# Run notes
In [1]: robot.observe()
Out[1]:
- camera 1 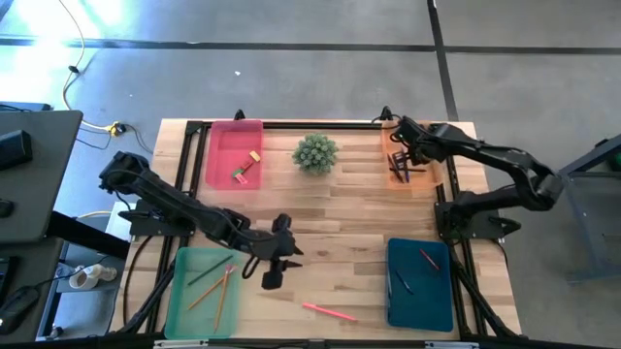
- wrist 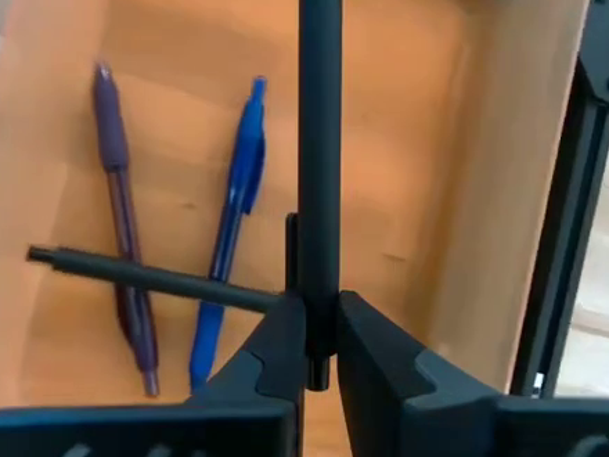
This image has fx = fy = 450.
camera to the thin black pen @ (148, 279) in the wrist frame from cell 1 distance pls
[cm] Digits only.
17.1
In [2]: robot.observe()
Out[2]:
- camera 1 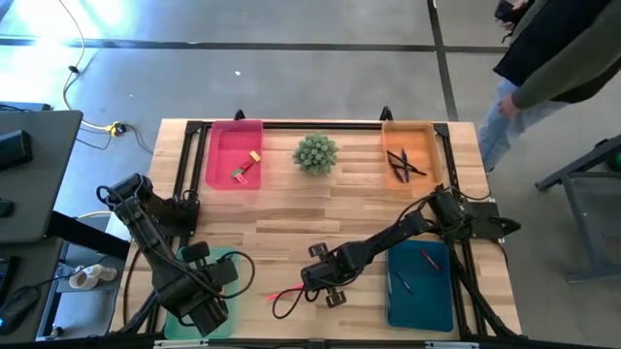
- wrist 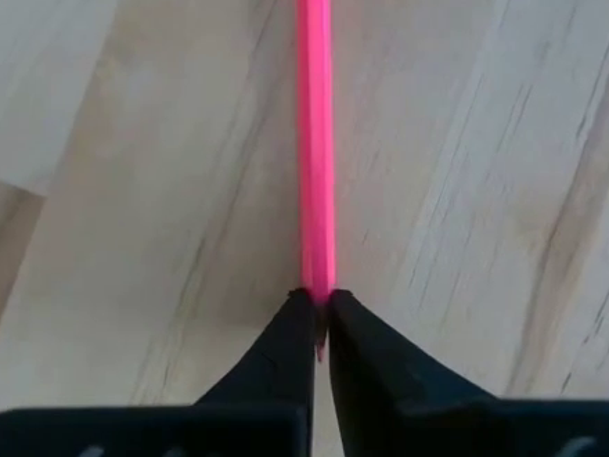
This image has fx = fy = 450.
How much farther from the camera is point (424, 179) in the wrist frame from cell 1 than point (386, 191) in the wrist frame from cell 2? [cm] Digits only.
14.3
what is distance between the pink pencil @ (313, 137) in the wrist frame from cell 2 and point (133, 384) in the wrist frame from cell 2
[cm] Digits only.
6.0
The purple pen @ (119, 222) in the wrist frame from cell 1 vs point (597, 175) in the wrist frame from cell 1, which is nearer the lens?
purple pen @ (119, 222) in the wrist frame from cell 1
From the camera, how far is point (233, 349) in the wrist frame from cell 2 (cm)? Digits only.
8.8
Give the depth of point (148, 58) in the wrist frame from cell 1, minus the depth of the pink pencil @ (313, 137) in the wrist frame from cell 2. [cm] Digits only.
10.8
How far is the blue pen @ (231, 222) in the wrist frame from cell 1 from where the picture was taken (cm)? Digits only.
19.6
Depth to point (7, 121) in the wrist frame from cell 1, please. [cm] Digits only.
17.9
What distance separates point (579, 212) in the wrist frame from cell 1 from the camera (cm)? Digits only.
23.8
